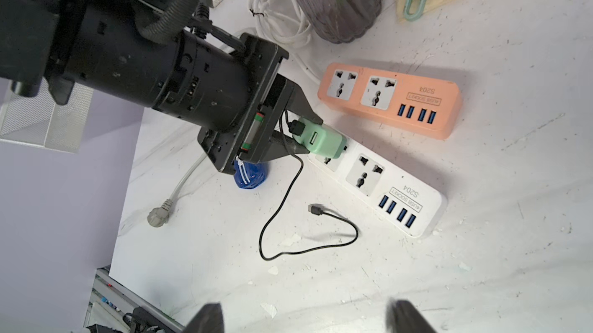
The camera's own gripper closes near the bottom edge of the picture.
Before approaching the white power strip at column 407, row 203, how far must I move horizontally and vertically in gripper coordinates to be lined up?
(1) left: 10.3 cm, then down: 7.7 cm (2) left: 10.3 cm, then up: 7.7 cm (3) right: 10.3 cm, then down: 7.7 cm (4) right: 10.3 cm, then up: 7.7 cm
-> 3
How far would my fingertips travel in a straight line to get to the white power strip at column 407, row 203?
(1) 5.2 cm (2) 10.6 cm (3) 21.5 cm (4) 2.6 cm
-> 3
